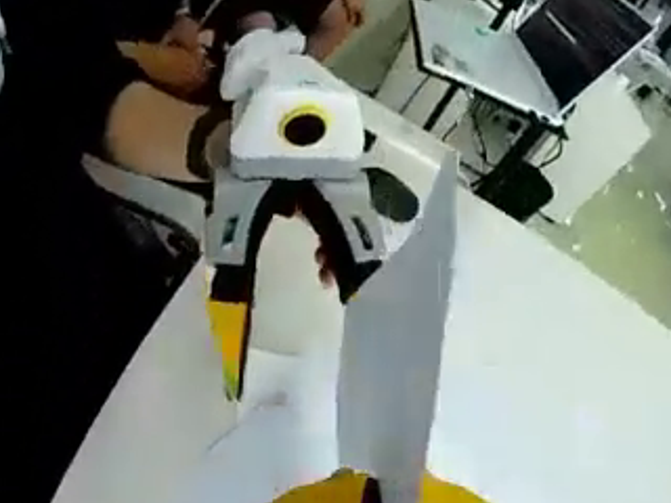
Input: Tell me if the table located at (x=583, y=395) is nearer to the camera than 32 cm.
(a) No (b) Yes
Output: a
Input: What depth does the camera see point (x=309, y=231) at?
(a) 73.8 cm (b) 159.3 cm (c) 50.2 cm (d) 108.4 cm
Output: c
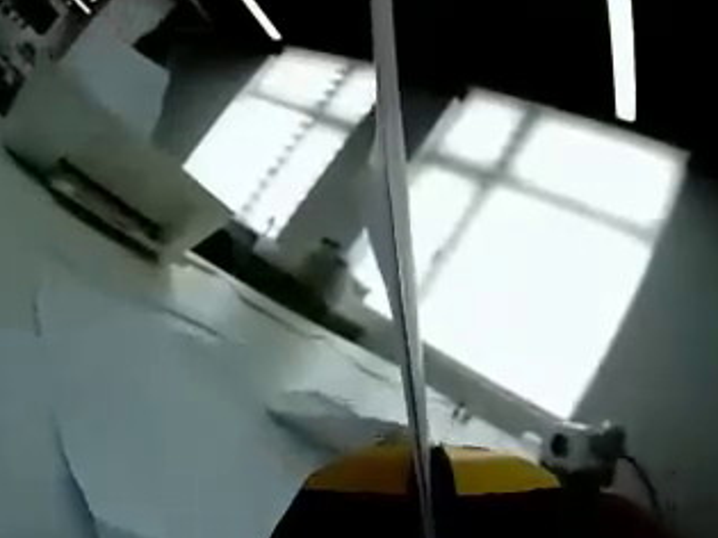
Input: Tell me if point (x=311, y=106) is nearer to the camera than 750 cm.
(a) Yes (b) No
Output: a
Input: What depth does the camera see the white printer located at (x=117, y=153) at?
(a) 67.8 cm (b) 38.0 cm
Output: a
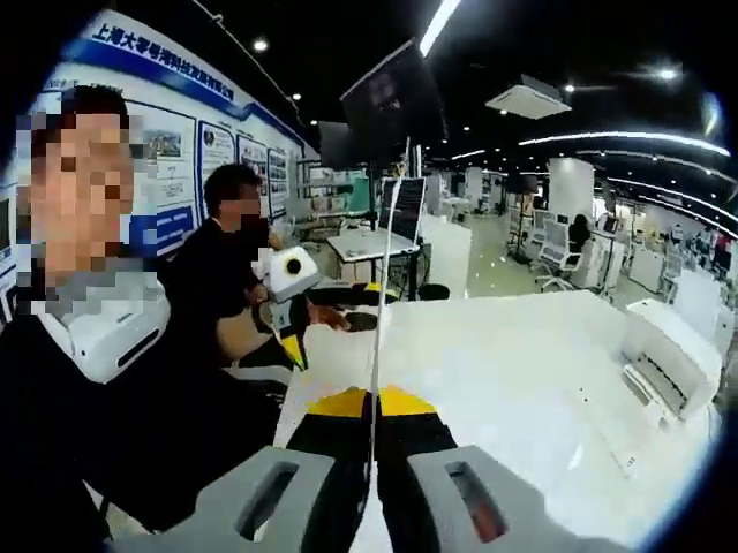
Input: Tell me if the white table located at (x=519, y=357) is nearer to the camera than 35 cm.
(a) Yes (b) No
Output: b
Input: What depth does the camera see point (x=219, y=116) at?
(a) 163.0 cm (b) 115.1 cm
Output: a
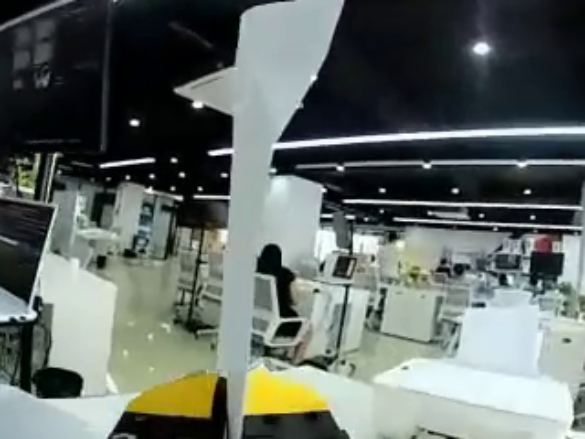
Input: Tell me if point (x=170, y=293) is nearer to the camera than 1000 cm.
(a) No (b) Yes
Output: b
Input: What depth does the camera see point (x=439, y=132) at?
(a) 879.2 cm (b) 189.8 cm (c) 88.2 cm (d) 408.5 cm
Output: d
